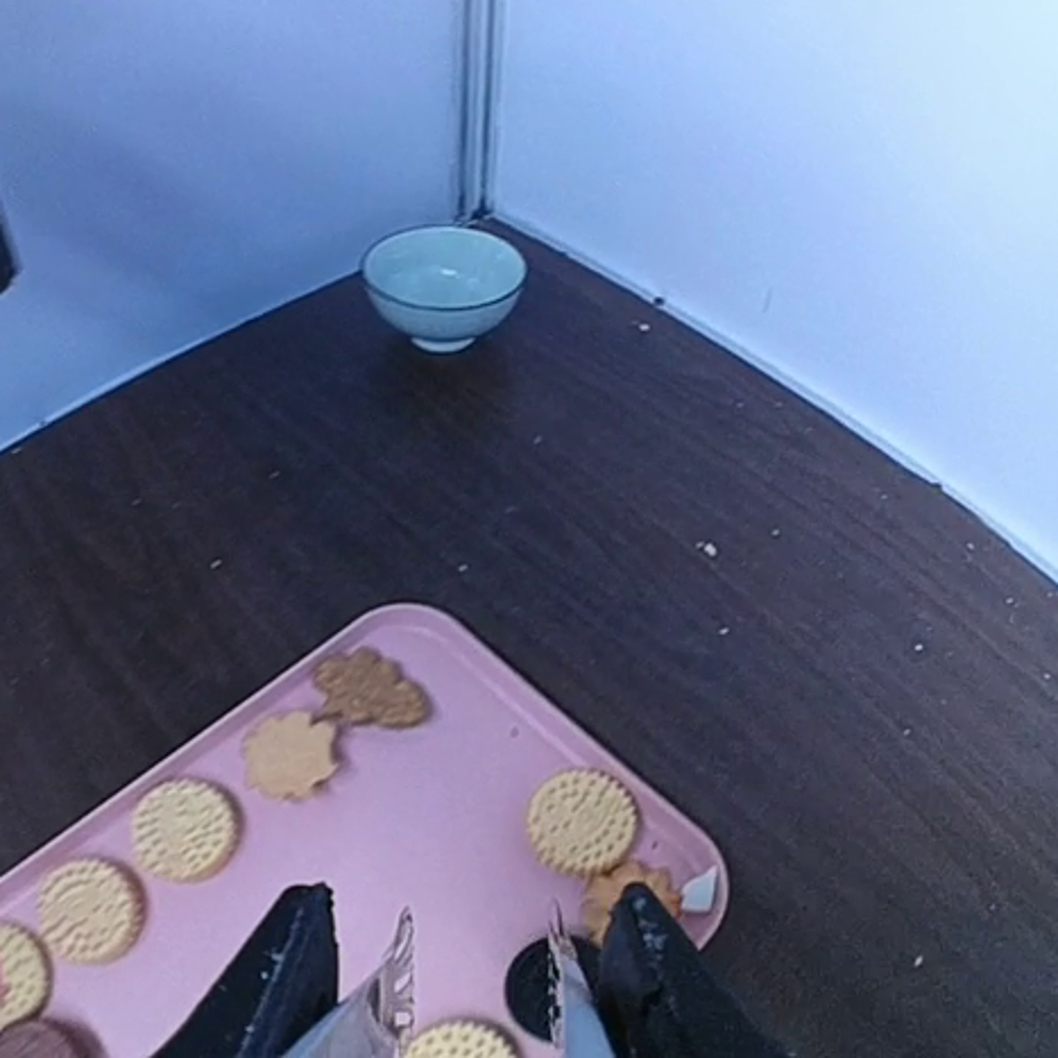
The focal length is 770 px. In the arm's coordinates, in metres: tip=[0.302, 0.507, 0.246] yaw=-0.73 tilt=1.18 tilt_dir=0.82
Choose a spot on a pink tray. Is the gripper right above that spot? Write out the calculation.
Pink tray: pixel (415, 825)
Going straight down, the gripper lands at: (451, 1038)
Gap right in the image ≈ -0.015 m
Gap up in the image ≈ 0.094 m
Image right, in the arm's axes = (cos(yaw), sin(yaw)) = (cos(-0.73), sin(-0.73)) = (0.745, -0.667)
Image up, in the arm's axes = (-sin(yaw), cos(yaw)) = (0.667, 0.745)
Move = gap right · image right + gap up · image up = -0.015 · (0.745, -0.667) + 0.094 · (0.667, 0.745) = (0.052, 0.080) m
Goal = tip + move = (0.302, 0.507) + (0.052, 0.080) = (0.354, 0.587) m
Distance to move = √(0.052² + 0.080²) = 0.095 m
Lined up (within 0.02 m)? 0.095 ≥ 0.02, so no
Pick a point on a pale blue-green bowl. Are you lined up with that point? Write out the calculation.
Pale blue-green bowl: pixel (451, 309)
Going straight down, the gripper lands at: (451, 1038)
Gap right in the image ≈ 0.002 m
Gap up in the image ≈ 0.391 m
Image right, in the arm's axes = (cos(yaw), sin(yaw)) = (cos(-0.73), sin(-0.73)) = (0.745, -0.667)
Image up, in the arm's axes = (-sin(yaw), cos(yaw)) = (0.667, 0.745)
Move = gap right · image right + gap up · image up = 0.002 · (0.745, -0.667) + 0.391 · (0.667, 0.745) = (0.262, 0.290) m
Goal = tip + move = (0.302, 0.507) + (0.262, 0.290) = (0.564, 0.797) m
Distance to move = √(0.262² + 0.290²) = 0.391 m
Lined up (within 0.02 m)? 0.391 ≥ 0.02, so no
